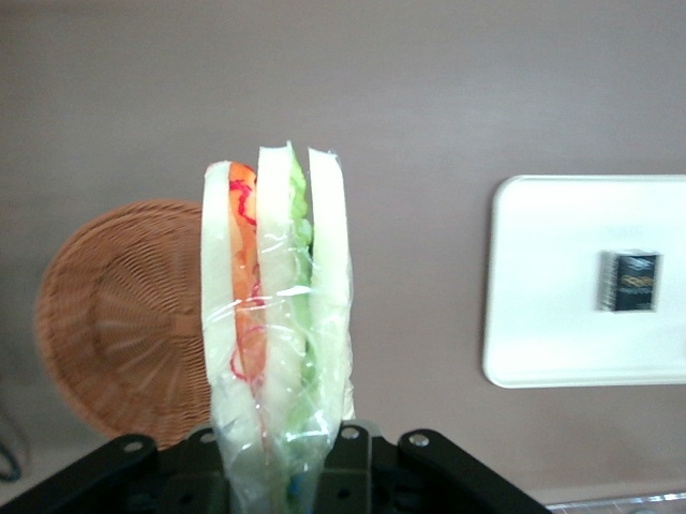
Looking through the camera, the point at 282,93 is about 18 in away.
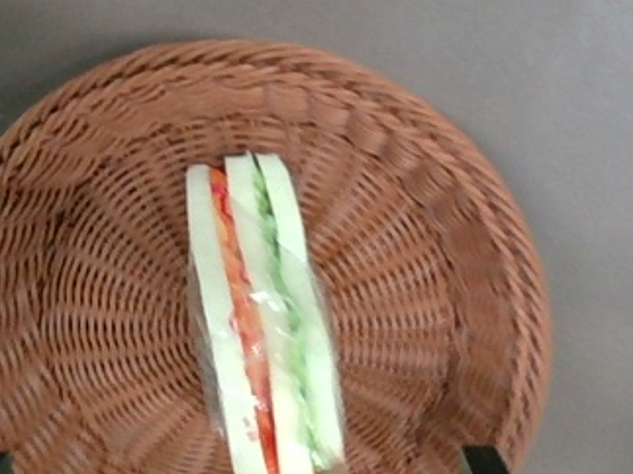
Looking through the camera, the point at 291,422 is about 12 in away.
